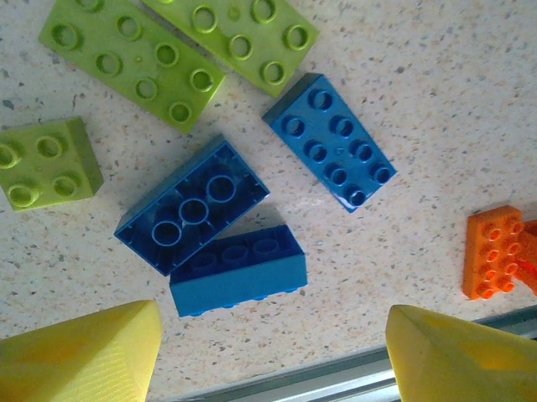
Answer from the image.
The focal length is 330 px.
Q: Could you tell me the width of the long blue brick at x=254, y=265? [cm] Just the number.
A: 3.4
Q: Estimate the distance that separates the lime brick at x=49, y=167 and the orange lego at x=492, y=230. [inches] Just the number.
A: 9.6
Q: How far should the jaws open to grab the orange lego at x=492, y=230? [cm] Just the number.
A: 3.3
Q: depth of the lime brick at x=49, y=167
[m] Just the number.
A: 0.127
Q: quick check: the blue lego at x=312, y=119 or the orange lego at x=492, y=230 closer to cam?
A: blue lego
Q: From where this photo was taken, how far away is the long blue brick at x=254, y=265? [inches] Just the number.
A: 6.0
